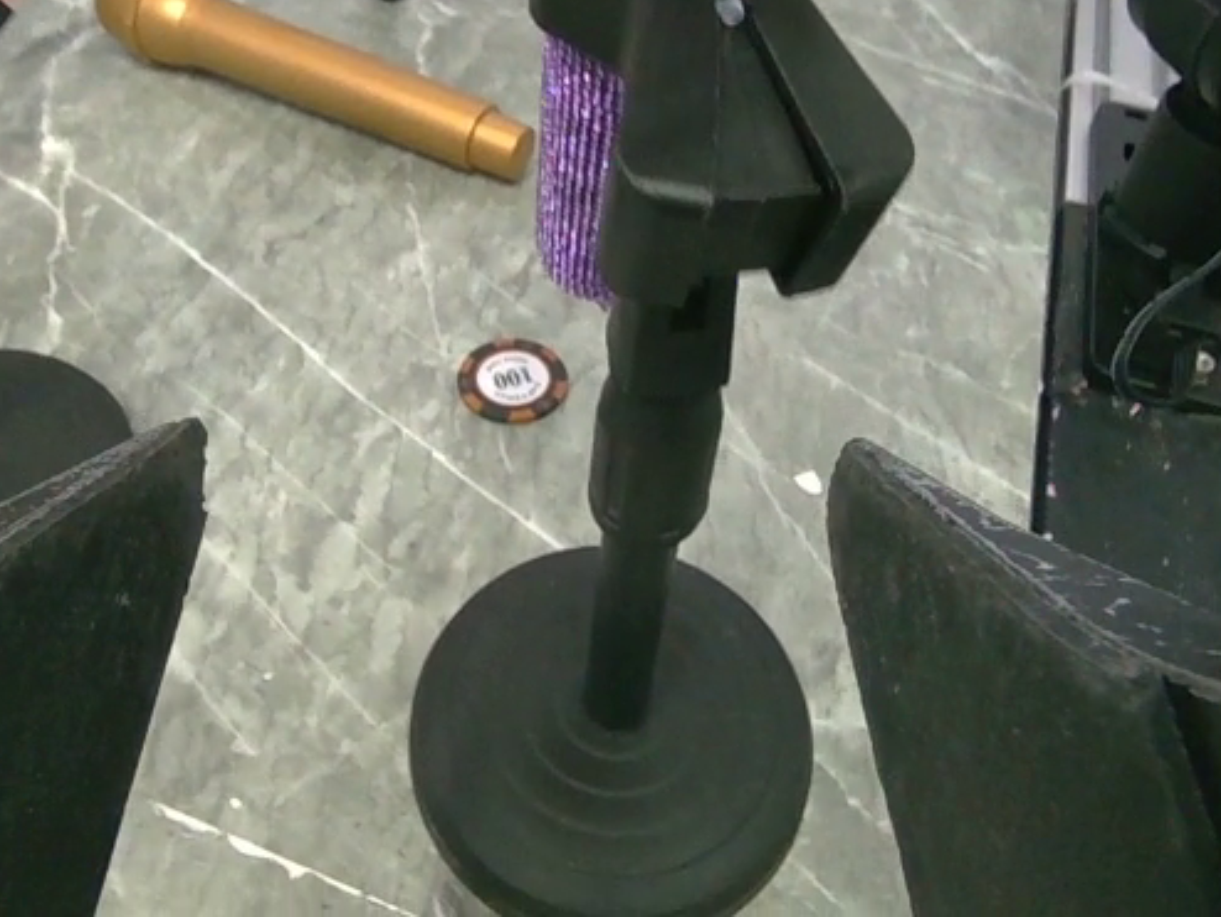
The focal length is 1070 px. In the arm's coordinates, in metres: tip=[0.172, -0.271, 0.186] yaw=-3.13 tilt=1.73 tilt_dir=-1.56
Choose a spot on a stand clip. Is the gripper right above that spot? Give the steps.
Stand clip: at (760, 152)
Spot straight below the gripper: (522, 914)
Gap right in the picture: about 0.031 m
Gap up in the picture: about 0.017 m
Picture right, in the arm's axes = (cos(yaw), sin(yaw)) = (cos(-3.13), sin(-3.13)) = (-1.000, -0.012)
Picture up, in the arm's axes = (-sin(yaw), cos(yaw)) = (0.012, -1.000)
Move = gap right * picture right + gap up * picture up = 0.031 * (-1.000, -0.012) + 0.017 * (0.012, -1.000) = (-0.031, -0.017) m
New position = tip + move = (0.172, -0.271) + (-0.031, -0.017) = (0.141, -0.288) m
Distance to move = sqrt((-0.031)^2 + (-0.017)^2) = 0.035 m
Lined up (within 0.02 m)? 0.035 >= 0.02, so no
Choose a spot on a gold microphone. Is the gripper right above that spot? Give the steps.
Gold microphone: at (186, 28)
Spot straight below the gripper: (522, 914)
Gap right in the picture: about -0.171 m
Gap up in the picture: about 0.369 m
Picture right, in the arm's axes = (cos(yaw), sin(yaw)) = (cos(-3.13), sin(-3.13)) = (-1.000, -0.012)
Picture up, in the arm's axes = (-sin(yaw), cos(yaw)) = (0.012, -1.000)
Move = gap right * picture right + gap up * picture up = -0.171 * (-1.000, -0.012) + 0.369 * (0.012, -1.000) = (0.175, -0.367) m
New position = tip + move = (0.172, -0.271) + (0.175, -0.367) = (0.347, -0.638) m
Distance to move = sqrt(0.175^2 + (-0.367)^2) = 0.407 m
Lined up (within 0.02 m)? 0.407 >= 0.02, so no
